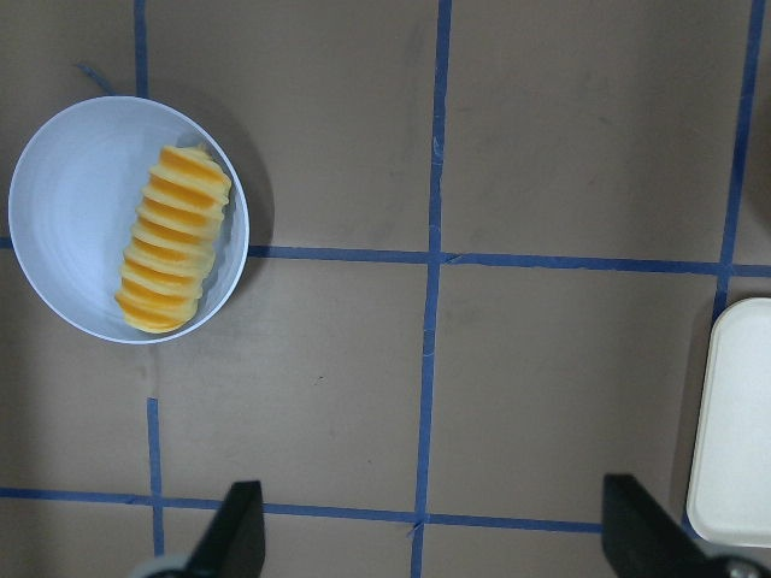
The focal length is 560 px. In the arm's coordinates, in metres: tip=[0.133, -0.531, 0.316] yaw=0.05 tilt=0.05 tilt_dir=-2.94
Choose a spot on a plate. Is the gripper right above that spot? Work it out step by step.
Plate: at (81, 175)
Spot straight below the gripper: (422, 317)
Offset right in the picture ≈ -0.280 m
Offset up in the picture ≈ 0.125 m
Picture right, in the arm's axes = (cos(yaw), sin(yaw)) = (cos(0.05), sin(0.05)) = (0.999, 0.050)
Picture up, in the arm's axes = (-sin(yaw), cos(yaw)) = (-0.050, 0.999)
Move = offset right · picture right + offset up · picture up = -0.280 · (0.999, 0.050) + 0.125 · (-0.050, 0.999) = (-0.286, 0.111) m
Target = tip + move = (0.133, -0.531) + (-0.286, 0.111) = (-0.153, -0.420) m
Length of the move = √((-0.286)² + 0.111²) = 0.307 m
Lined up (within 0.02 m)? 0.307 ≥ 0.02, so no
